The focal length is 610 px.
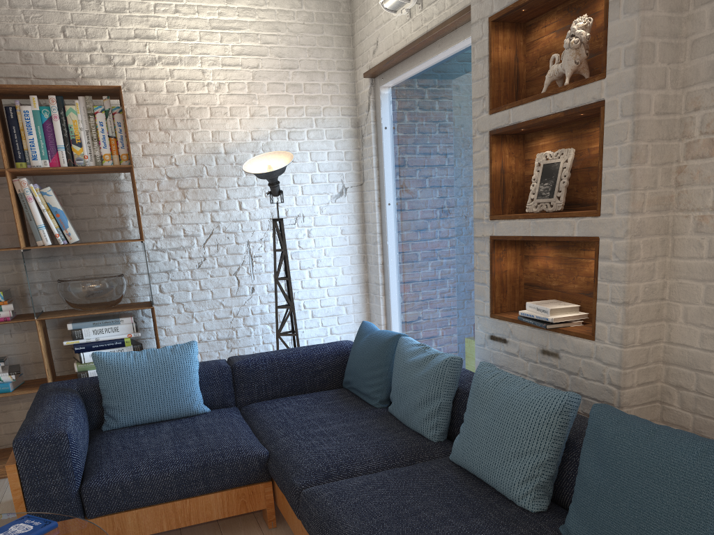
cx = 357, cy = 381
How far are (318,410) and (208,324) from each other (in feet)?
4.96

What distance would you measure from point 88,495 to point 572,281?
2.19 metres

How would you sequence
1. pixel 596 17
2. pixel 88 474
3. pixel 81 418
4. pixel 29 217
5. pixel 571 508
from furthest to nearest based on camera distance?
pixel 29 217
pixel 81 418
pixel 88 474
pixel 596 17
pixel 571 508

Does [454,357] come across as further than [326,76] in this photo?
No

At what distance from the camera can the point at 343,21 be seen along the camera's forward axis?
13.7 ft

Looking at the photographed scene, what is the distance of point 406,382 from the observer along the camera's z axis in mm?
2823

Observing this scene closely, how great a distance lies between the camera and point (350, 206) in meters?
4.48

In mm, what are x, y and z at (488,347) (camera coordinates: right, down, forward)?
(624, -159, 2886)

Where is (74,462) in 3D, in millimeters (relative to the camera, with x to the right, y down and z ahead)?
(-1150, 335, 2478)

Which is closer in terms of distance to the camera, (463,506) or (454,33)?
(463,506)

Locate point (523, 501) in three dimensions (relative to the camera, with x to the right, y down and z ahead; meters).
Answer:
(0.54, 0.39, 1.97)

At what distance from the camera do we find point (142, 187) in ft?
13.0

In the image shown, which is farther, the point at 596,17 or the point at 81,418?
the point at 81,418

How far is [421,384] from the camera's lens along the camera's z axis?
2.70m

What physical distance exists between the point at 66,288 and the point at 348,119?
2.24 meters

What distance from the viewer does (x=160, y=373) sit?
312 centimetres

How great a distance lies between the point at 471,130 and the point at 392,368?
134 centimetres

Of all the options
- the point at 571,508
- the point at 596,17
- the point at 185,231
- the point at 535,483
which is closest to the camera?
the point at 571,508

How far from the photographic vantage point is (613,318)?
6.92 ft

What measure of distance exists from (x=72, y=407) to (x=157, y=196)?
1788 millimetres

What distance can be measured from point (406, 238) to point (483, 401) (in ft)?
7.17

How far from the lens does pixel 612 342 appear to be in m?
2.13

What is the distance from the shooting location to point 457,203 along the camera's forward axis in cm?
346
